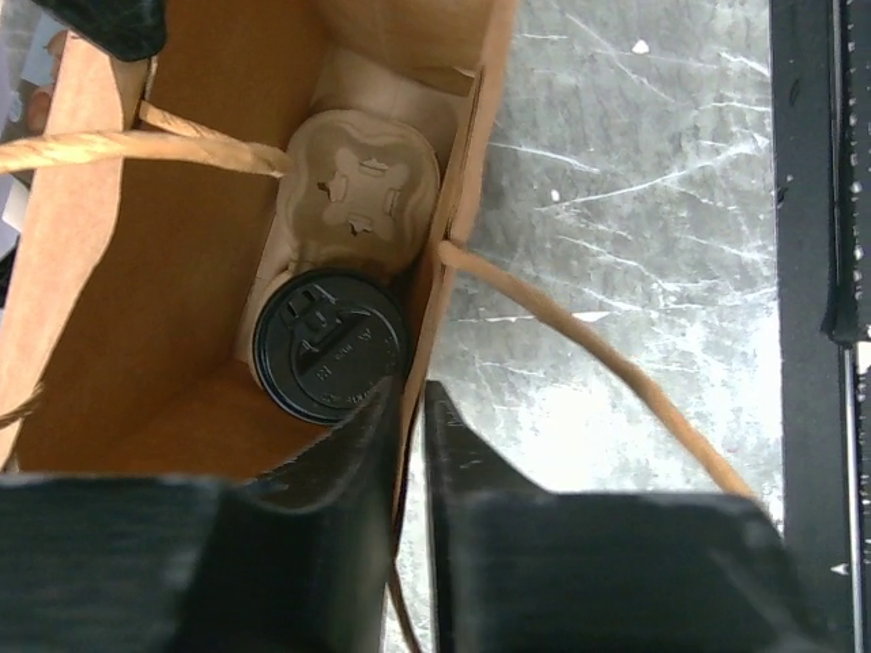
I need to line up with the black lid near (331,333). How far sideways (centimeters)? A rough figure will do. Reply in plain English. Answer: Just about 5 cm left.
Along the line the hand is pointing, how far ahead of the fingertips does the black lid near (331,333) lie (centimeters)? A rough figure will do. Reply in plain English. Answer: 9 cm ahead.
